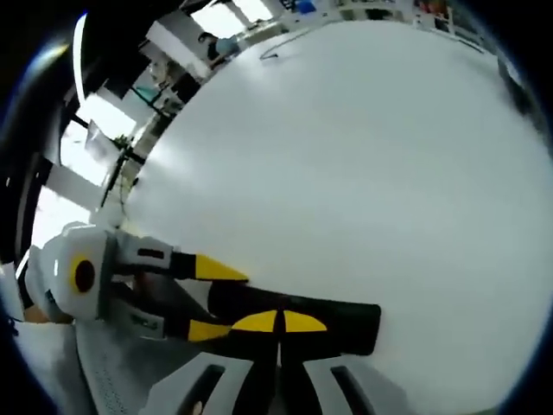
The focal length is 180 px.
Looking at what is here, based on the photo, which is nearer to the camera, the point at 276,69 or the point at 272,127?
the point at 272,127

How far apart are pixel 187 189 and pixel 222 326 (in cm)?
23.5

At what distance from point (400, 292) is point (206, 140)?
15.32 inches

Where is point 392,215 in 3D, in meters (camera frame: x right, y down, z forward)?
(0.091, -0.006, 0.124)

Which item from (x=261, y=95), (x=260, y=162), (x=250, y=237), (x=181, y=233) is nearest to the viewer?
(x=250, y=237)

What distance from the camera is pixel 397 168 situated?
13.3 centimetres

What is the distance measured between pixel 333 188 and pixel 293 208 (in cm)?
4.1

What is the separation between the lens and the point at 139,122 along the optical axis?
252.8cm

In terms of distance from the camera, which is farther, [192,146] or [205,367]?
[192,146]

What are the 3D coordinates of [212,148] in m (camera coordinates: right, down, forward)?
(-0.118, -0.137, 0.296)

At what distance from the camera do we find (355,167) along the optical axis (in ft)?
0.504

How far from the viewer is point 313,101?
0.218 m

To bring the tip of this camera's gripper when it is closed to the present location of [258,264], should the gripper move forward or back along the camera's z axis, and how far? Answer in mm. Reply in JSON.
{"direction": "forward", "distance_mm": 39}

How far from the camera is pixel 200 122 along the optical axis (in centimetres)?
40.3

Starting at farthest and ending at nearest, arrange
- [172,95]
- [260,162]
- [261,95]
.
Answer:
[172,95], [261,95], [260,162]

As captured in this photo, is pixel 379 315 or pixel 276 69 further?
pixel 276 69

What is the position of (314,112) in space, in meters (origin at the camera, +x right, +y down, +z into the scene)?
(0.050, -0.147, 0.207)

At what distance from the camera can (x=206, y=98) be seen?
0.492 meters

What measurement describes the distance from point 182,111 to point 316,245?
0.836 metres

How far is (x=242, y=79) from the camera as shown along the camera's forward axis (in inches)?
16.26

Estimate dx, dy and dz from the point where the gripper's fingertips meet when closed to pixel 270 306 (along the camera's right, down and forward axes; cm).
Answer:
(-1.7, 0.8, 0.4)

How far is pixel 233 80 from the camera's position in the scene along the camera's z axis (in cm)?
44.8

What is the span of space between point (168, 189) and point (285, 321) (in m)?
0.355

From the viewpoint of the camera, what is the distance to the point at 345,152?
0.164 meters

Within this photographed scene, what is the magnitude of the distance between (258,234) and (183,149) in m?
0.349

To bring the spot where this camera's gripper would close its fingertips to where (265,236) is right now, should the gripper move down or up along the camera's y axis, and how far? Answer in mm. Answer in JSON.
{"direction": "up", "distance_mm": 43}

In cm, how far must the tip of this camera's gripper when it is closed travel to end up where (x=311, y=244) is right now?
4.7
